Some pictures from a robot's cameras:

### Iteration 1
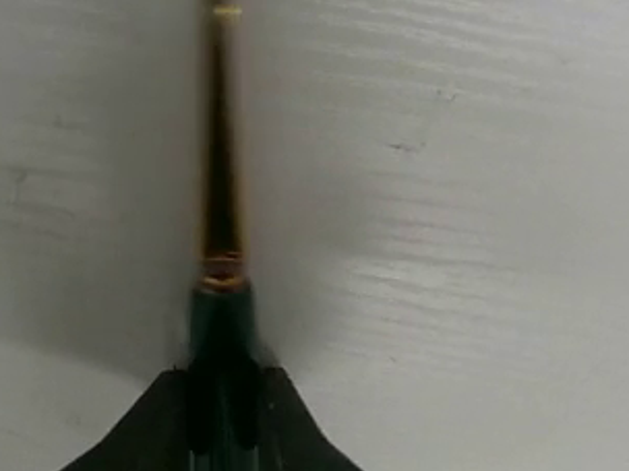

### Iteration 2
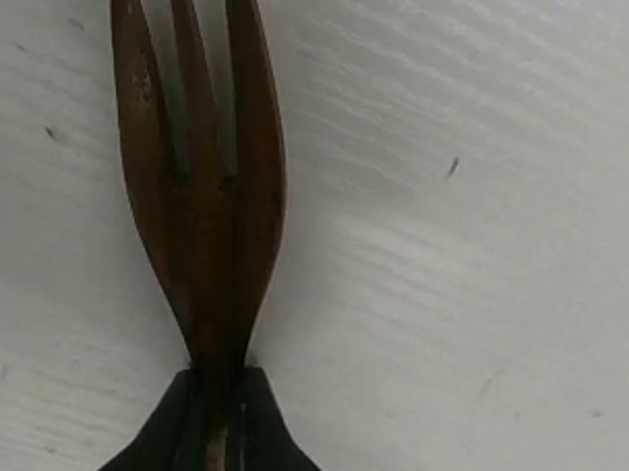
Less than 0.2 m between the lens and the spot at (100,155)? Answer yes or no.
yes
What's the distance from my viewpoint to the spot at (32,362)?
The spot at (32,362) is at a depth of 0.150 m.
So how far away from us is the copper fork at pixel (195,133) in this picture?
The distance between the lens and the copper fork at pixel (195,133) is 0.116 m.
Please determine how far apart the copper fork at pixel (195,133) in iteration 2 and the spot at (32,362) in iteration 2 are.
The vector from the copper fork at pixel (195,133) in iteration 2 to the spot at (32,362) in iteration 2 has a length of 0.063 m.
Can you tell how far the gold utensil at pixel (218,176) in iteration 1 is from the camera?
Relative to the camera, the gold utensil at pixel (218,176) in iteration 1 sits at a depth of 0.129 m.
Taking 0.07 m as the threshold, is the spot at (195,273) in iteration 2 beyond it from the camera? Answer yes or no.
yes
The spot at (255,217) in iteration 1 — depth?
The estimated depth of the spot at (255,217) in iteration 1 from the camera is 0.133 m.
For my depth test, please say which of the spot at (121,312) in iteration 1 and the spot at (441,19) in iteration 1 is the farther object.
For the spot at (121,312) in iteration 1 versus the spot at (441,19) in iteration 1, the deeper object is the spot at (121,312) in iteration 1.
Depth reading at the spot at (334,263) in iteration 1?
Looking through the camera, the spot at (334,263) in iteration 1 is about 0.139 m away.
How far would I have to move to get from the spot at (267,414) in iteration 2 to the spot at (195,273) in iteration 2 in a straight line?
The spot at (267,414) in iteration 2 and the spot at (195,273) in iteration 2 sit about 0.025 m from each other.
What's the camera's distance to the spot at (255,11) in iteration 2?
The depth of the spot at (255,11) in iteration 2 is 0.110 m.
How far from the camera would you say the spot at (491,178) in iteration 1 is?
The camera sees the spot at (491,178) in iteration 1 at a depth of 0.134 m.
